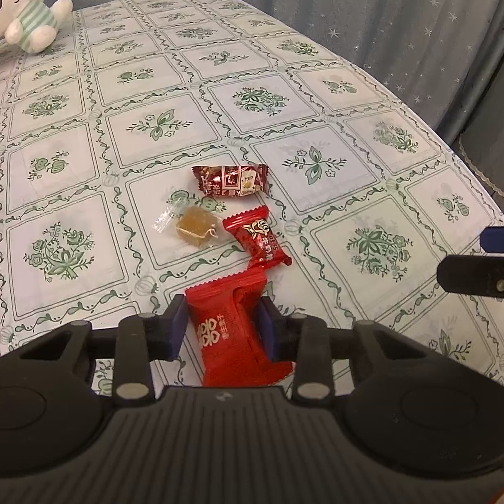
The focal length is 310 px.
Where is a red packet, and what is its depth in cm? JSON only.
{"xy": [248, 226], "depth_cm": 17.8}
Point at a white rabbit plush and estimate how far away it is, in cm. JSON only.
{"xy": [4, 9], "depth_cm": 25.4}
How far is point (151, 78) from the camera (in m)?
0.287
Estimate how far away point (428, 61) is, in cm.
77.5
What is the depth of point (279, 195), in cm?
21.4
